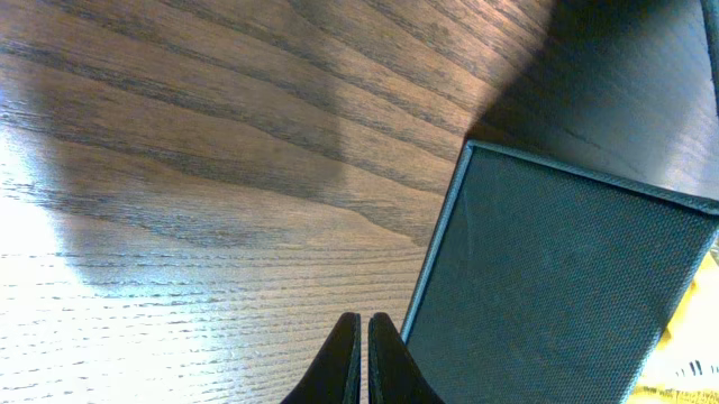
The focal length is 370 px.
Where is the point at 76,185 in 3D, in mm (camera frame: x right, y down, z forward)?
(-67, -4, 84)

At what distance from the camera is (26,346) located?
91mm

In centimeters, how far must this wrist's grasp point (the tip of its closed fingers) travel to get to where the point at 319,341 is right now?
5.5

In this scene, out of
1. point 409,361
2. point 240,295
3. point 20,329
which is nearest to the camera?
point 409,361

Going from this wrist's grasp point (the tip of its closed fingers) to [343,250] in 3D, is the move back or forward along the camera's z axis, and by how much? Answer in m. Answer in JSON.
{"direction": "forward", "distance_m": 0.038}

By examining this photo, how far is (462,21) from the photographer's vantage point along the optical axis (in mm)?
125

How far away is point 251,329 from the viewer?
0.408ft

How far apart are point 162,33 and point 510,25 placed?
11.9cm

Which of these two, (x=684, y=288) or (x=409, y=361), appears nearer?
(x=409, y=361)

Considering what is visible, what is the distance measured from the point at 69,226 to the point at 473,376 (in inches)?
5.43

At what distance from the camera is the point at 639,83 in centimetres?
20.4

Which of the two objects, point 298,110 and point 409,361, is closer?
point 409,361

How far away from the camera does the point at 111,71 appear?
0.263 ft

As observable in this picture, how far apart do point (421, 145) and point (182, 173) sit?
81mm

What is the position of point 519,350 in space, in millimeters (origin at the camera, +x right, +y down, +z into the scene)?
(53, 51, 124)

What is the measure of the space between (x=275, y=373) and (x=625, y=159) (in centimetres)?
23.7

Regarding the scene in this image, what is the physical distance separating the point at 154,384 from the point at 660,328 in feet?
0.477

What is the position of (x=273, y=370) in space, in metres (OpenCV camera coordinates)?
(-0.034, 0.063, 0.137)

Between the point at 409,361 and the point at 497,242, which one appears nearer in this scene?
the point at 409,361

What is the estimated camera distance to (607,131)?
0.668 ft

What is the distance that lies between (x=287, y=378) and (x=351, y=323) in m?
0.074

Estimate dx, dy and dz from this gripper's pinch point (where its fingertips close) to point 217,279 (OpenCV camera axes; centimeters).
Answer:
(-4.4, -1.0, 1.6)

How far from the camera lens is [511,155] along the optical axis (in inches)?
5.21

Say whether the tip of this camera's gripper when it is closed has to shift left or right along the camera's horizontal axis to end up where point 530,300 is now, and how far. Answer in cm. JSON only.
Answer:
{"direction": "right", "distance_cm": 5.7}

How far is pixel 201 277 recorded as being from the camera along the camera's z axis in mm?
108

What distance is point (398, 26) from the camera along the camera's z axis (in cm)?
11.3

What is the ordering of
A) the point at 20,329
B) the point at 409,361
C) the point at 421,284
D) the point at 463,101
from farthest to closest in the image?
the point at 421,284
the point at 463,101
the point at 20,329
the point at 409,361
